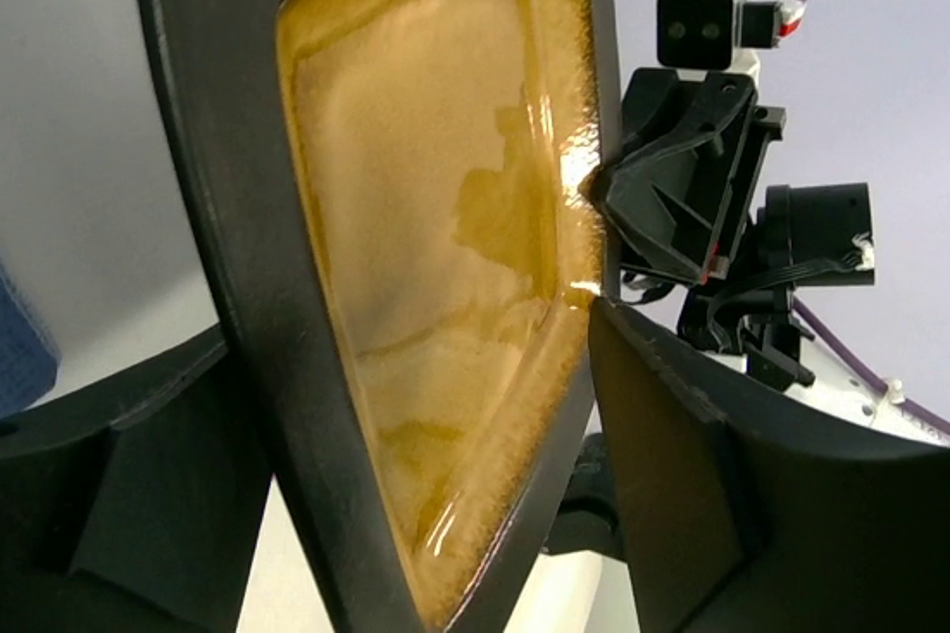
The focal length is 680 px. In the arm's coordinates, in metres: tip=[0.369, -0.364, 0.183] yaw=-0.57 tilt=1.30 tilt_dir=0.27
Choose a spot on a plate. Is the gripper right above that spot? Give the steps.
Plate: pixel (426, 237)
Going straight down, the gripper lands at: (9, 267)
Error right in the picture ≈ 0.004 m
Error up in the picture ≈ 0.014 m
Picture right, in the arm's axes = (cos(yaw), sin(yaw)) = (cos(-0.57), sin(-0.57)) = (0.842, -0.540)
Picture up, in the arm's axes = (-sin(yaw), cos(yaw)) = (0.540, 0.842)
Move = error right * picture right + error up * picture up = 0.004 * (0.842, -0.540) + 0.014 * (0.540, 0.842) = (0.011, 0.010) m
Target = tip + move = (0.369, -0.364) + (0.011, 0.010) = (0.380, -0.354) m
Length of the move = sqrt(0.011^2 + 0.010^2) = 0.015 m
Lined up (within 0.02 m)? 0.015 < 0.02, so yes
